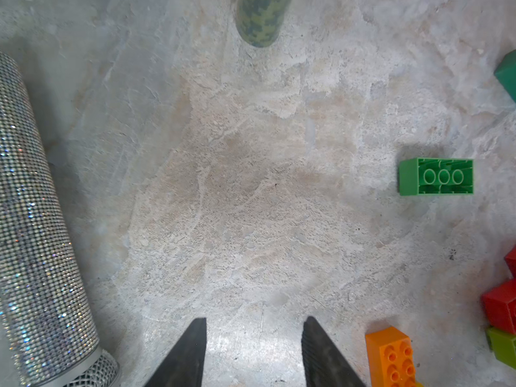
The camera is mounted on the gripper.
Operator: If you want to line up with the glittery silver tube, is it a left or a right move?
Robot: Left.
Operator: Where is the green can left-right relative to the gripper fingers, and how far?
Robot: That's 0.4 cm right.
Operator: How far ahead of the fingertips is the glittery silver tube, measured along the gripper's pointing direction?
Robot: That'd be 4.9 cm.
